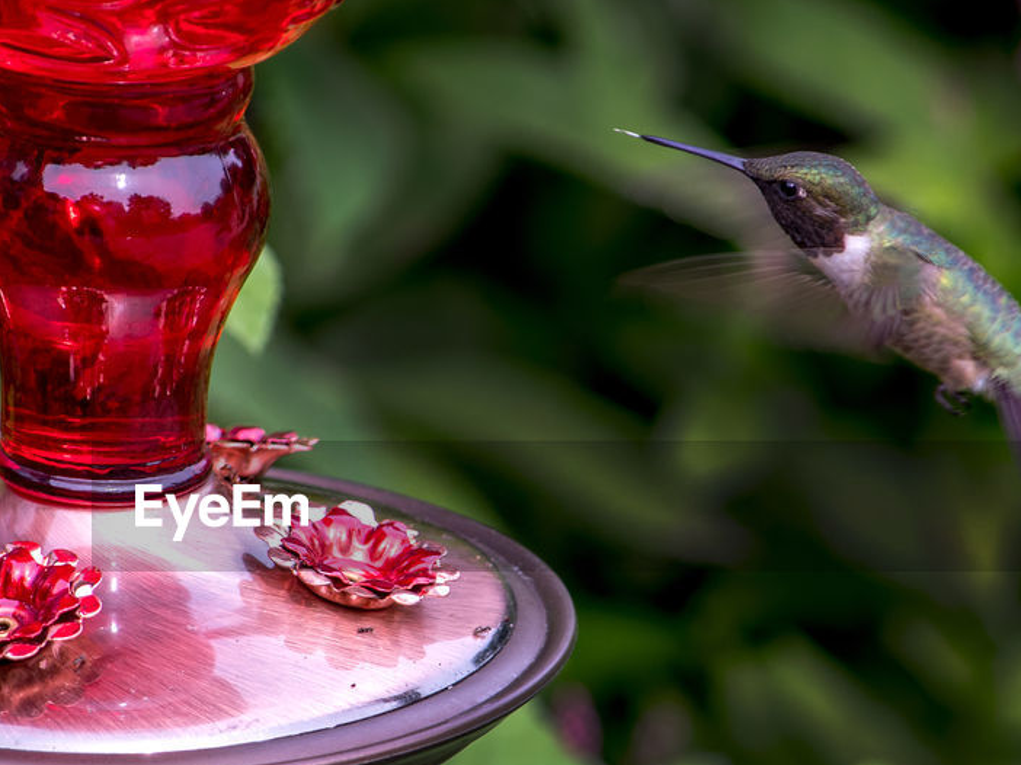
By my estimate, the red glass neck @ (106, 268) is 49.3 cm from the camera.
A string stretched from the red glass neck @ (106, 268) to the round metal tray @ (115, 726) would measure 8.5 cm.
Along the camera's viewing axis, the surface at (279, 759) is 44.7 cm out.
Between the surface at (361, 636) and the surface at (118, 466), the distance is 5.5 cm.
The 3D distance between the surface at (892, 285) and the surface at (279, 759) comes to 21.3 cm.
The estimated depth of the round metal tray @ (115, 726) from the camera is 45.0 cm.
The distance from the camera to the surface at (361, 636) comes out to 48.5 cm.
